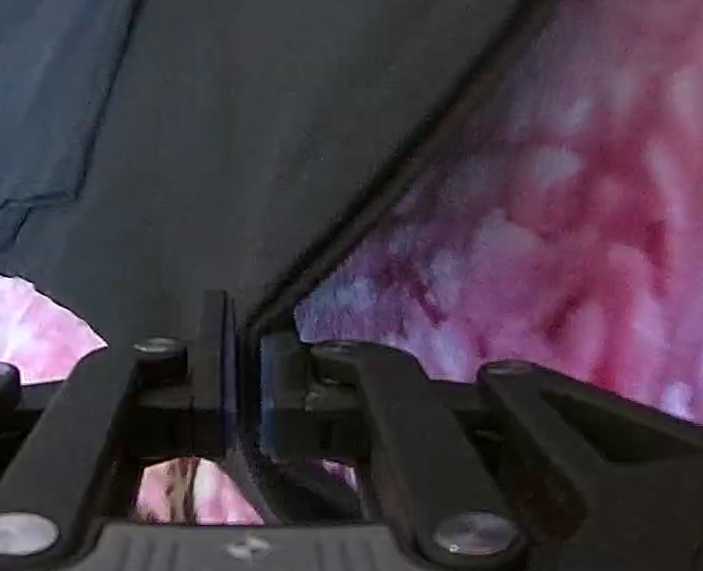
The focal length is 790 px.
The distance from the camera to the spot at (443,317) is 23.7 centimetres.
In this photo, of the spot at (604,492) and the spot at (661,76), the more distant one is the spot at (661,76).
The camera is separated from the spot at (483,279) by 23.2 centimetres.
